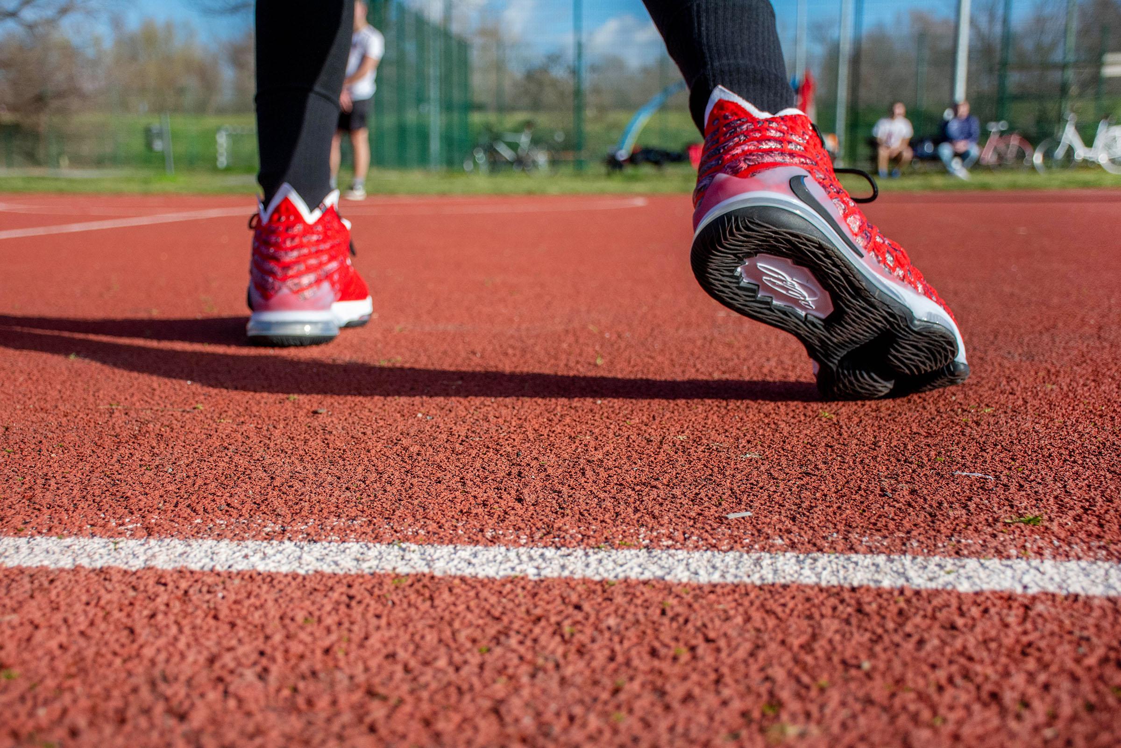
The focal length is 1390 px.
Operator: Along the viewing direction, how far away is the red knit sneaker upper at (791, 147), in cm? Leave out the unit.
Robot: 105.9
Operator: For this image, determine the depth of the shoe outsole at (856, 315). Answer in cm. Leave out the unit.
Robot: 106.6
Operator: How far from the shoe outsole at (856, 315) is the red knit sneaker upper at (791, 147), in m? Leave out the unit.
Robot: 0.138
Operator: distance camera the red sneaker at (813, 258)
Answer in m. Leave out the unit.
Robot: 1.024
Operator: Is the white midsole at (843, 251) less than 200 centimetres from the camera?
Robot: yes
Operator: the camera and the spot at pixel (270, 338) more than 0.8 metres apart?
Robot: yes
